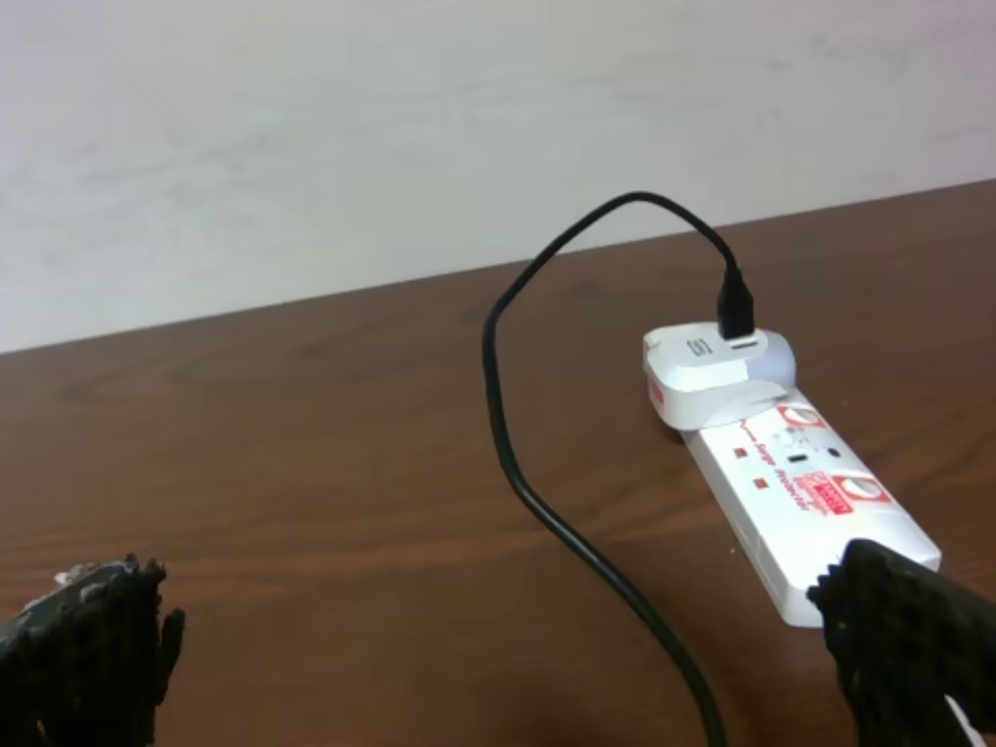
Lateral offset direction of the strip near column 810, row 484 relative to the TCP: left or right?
Right
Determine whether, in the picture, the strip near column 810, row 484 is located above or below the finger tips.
Above
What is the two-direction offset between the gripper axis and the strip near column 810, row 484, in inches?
Right by 5.7 in, down by 3.8 in
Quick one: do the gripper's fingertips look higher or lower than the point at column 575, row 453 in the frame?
Lower
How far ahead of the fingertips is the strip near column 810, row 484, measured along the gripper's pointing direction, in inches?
6.9 in
